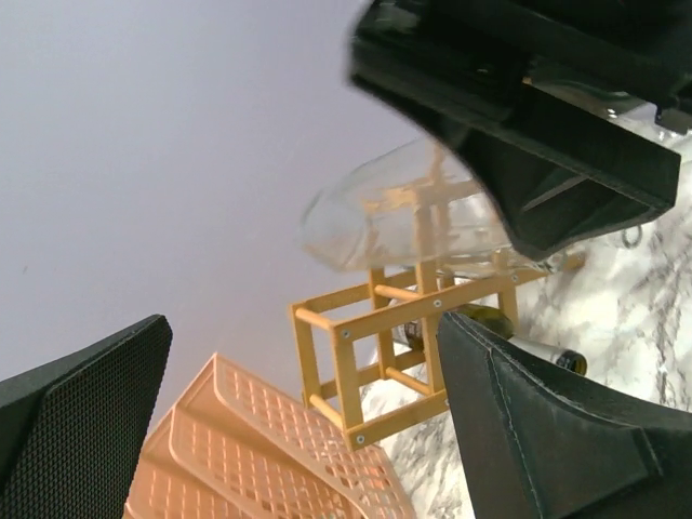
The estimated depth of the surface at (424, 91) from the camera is 12.6 cm.
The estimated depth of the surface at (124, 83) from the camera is 60.5 cm.
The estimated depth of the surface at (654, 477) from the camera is 5.7 cm.
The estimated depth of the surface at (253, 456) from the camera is 55.9 cm.
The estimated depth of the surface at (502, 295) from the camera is 52.1 cm.
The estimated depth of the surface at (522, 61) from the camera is 12.7 cm.
